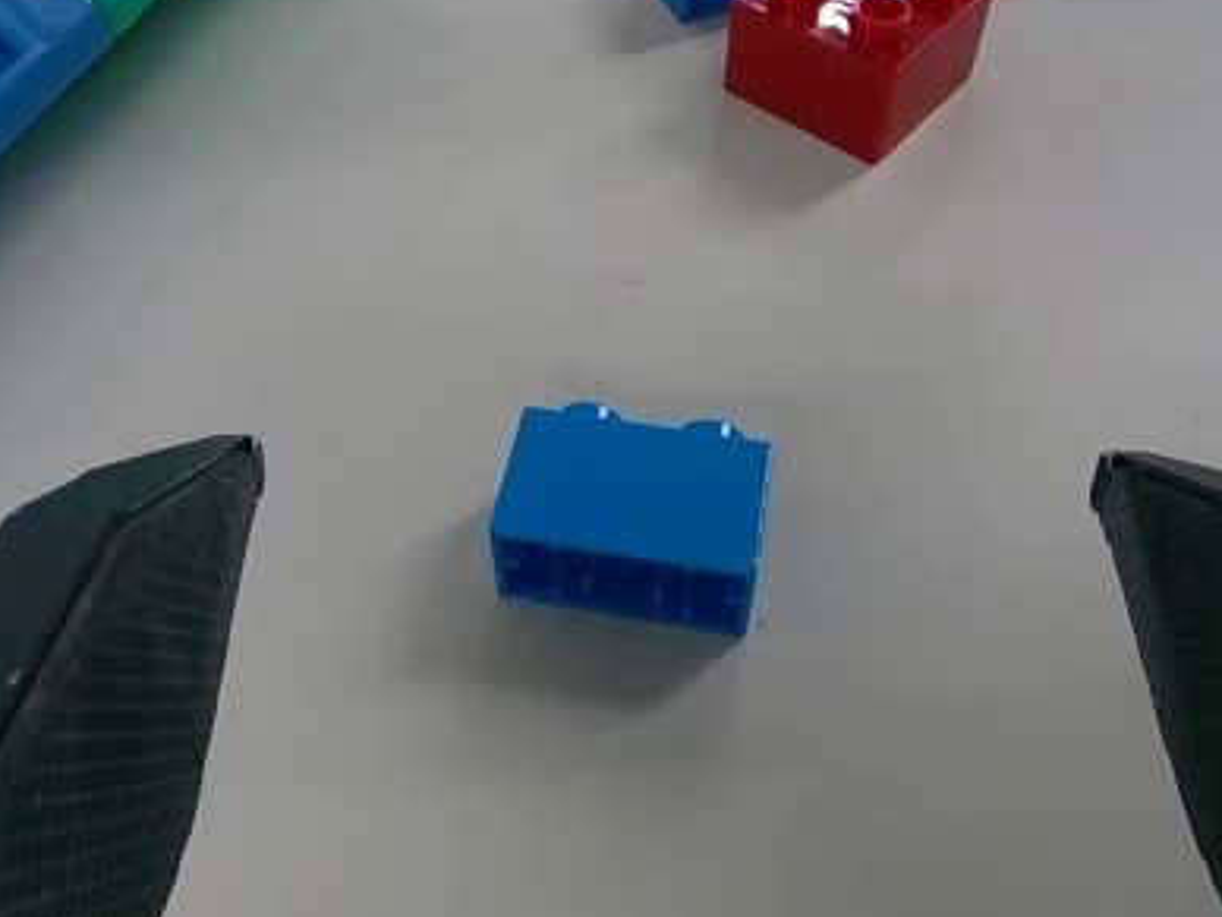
the block at <628, 518> depth estimate (m): 0.147
width across the block at <628, 518> (m): 0.031
